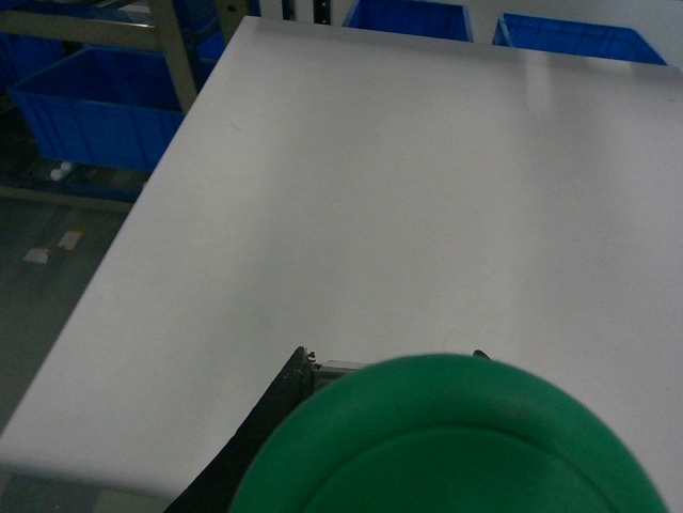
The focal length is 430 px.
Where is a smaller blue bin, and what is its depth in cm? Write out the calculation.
Position in the image: (518, 31)
Opposite edges: (497, 28), (651, 47)
Apparent span = sqrt((651 - 497)^2 + (47 - 28)^2) = 155 px
True span: about 42.2 cm
Depth = focal length * true span / apparent span = 430 * 42.2 / 155 = 117.1 cm
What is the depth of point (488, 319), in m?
0.293
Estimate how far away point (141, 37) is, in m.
0.619
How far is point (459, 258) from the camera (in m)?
0.322
